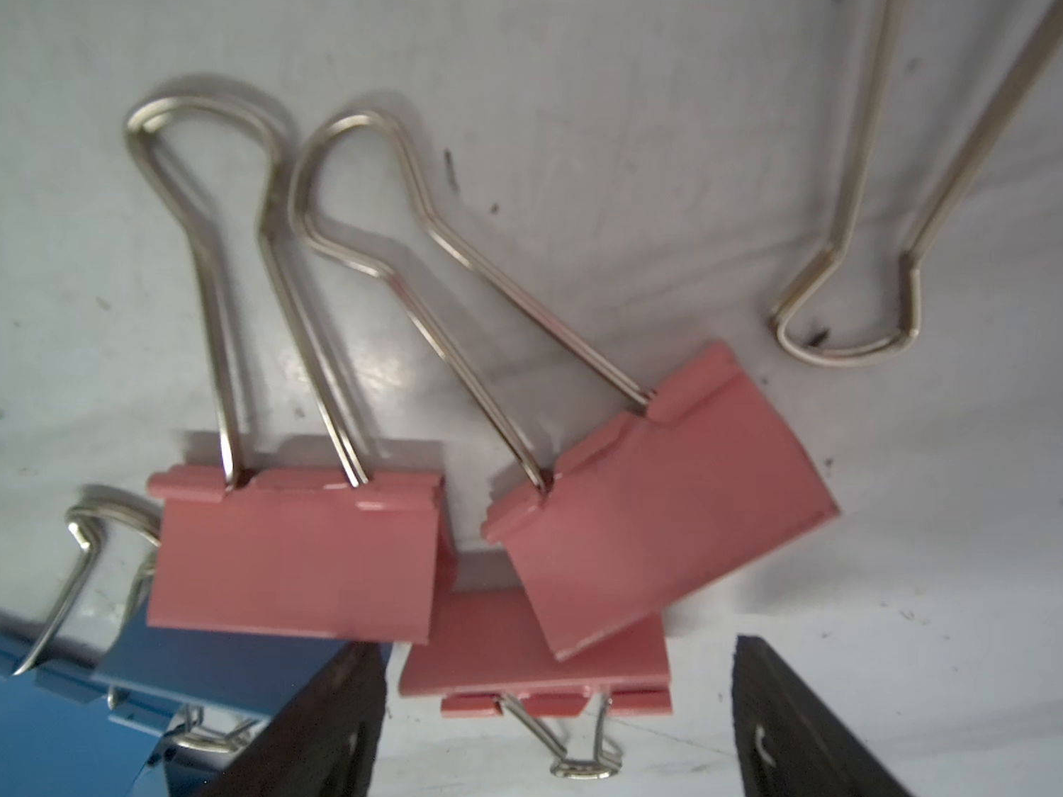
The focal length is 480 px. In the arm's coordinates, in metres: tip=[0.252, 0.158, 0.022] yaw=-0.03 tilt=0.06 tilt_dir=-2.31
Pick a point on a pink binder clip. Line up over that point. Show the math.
Pink binder clip: pixel (487, 664)
Going straight down, the gripper lands at: (560, 663)
Gap right in the image ≈ -0.014 m
Gap up in the image ≈ 0.005 m
Image right, in the arm's axes = (cos(yaw), sin(yaw)) = (cos(-0.03), sin(-0.03)) = (1.000, -0.030)
Image up, in the arm's axes = (-sin(yaw), cos(yaw)) = (0.030, 1.000)
Move = gap right · image right + gap up · image up = -0.014 · (1.000, -0.030) + 0.005 · (0.030, 1.000) = (-0.014, 0.005) m
Goal = tip + move = (0.252, 0.158) + (-0.014, 0.005) = (0.238, 0.163) m
Length of the move = √((-0.014)² + 0.005²) = 0.015 m
Lined up before moving (within 0.02 m)? 0.015 < 0.02, so yes
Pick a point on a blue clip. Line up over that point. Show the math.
Blue clip: pixel (10, 741)
Going straight down, the gripper lands at: (560, 663)
Gap right in the image ≈ -0.137 m
Gap up in the image ≈ -0.039 m
Image right, in the arm's axes = (cos(yaw), sin(yaw)) = (cos(-0.03), sin(-0.03)) = (1.000, -0.030)
Image up, in the arm's axes = (-sin(yaw), cos(yaw)) = (0.030, 1.000)
Move = gap right · image right + gap up · image up = -0.137 · (1.000, -0.030) + (-0.039) · (0.030, 1.000) = (-0.138, -0.035) m
Goal = tip + move = (0.252, 0.158) + (-0.138, -0.035) = (0.114, 0.123) m
Length of the move = √((-0.138)² + (-0.035)²) = 0.142 m
Lined up before moving (within 0.02 m)? 0.142 ≥ 0.02, so no
